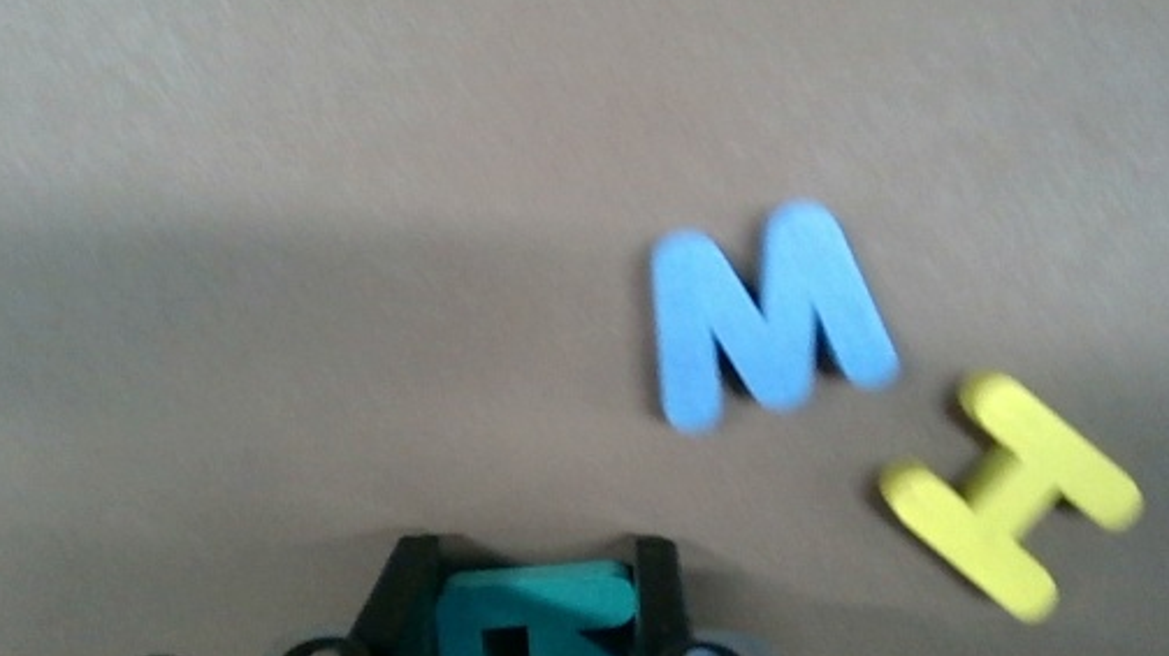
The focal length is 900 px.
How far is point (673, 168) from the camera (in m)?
0.15
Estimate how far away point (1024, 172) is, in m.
0.15
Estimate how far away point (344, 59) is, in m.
0.15
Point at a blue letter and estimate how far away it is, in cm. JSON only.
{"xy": [764, 323], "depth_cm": 14.4}
